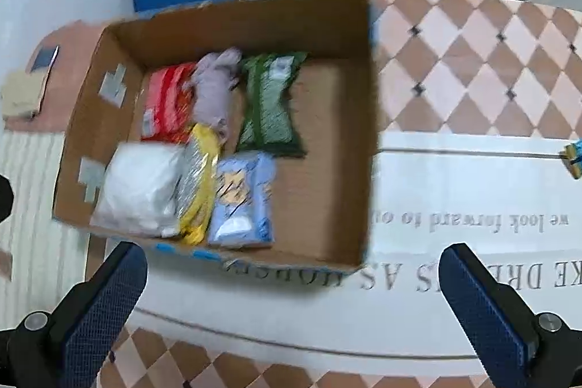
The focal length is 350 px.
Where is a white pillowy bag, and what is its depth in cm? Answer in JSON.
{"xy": [137, 201], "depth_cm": 35.2}
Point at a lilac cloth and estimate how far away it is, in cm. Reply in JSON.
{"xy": [216, 71], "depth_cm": 40.8}
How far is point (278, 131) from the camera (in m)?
0.369
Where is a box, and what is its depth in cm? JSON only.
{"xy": [321, 193], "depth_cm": 37.1}
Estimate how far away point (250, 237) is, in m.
0.335
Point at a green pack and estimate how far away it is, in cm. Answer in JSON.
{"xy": [266, 129], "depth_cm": 37.1}
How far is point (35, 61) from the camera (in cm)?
57.9
